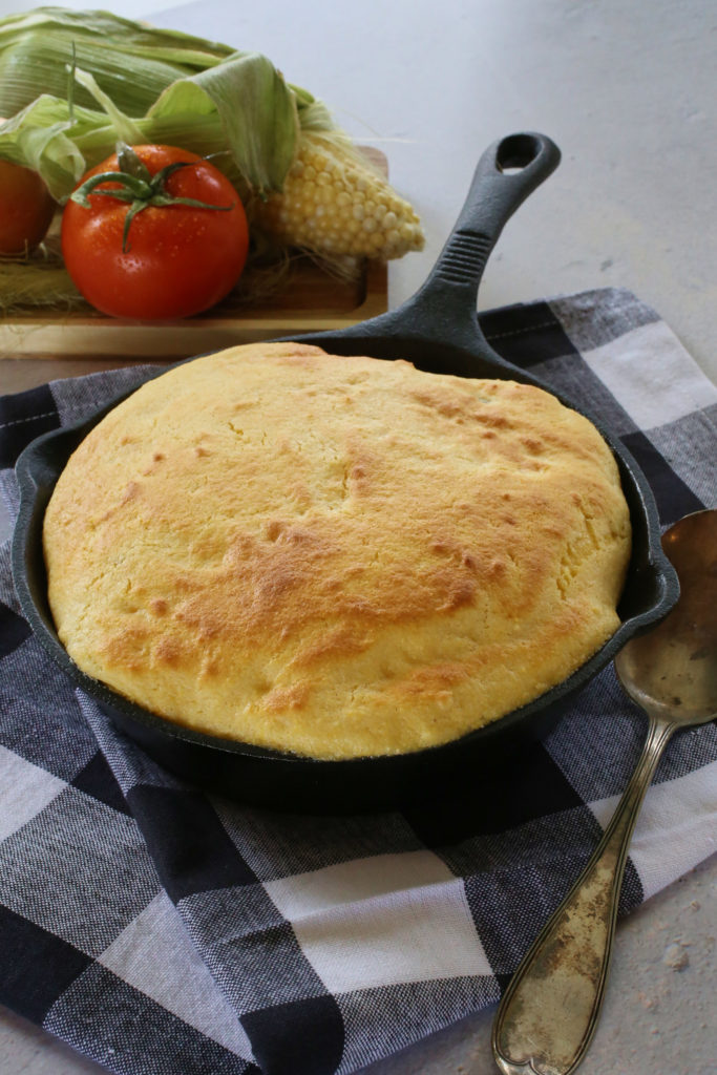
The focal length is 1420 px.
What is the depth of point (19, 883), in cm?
44.8
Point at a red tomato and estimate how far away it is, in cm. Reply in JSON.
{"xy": [157, 241], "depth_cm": 60.5}
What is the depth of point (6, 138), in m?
0.624
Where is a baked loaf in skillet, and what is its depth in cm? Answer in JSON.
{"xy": [337, 549], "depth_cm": 44.4}
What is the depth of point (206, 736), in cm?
42.2
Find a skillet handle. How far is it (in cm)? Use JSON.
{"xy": [479, 240], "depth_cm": 57.2}
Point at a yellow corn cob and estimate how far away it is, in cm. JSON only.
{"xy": [338, 207], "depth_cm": 64.5}
